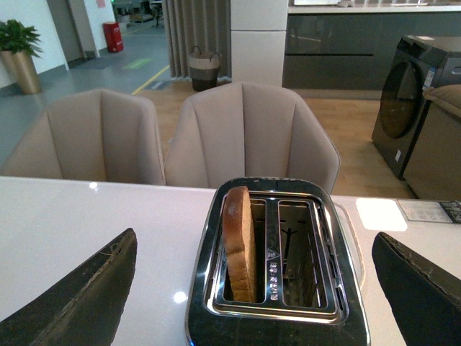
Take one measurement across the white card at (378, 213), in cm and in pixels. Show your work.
True span ~ 9.5 cm
Edge pixels: (359, 213), (403, 215)
Span in the image = sqrt((403 - 359)**2 + (215 - 213)**2) = 44 px
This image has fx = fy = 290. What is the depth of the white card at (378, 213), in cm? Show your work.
Distance = focal length * true span / span in the image = 290 * 9.5 / 44 = 62.6 cm
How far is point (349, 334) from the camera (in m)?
0.217
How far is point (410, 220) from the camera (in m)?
0.612
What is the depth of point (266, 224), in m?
0.323
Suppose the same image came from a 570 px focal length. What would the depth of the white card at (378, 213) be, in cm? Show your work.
Distance = focal length * true span / span in the image = 570 * 9.5 / 44 = 123.1 cm
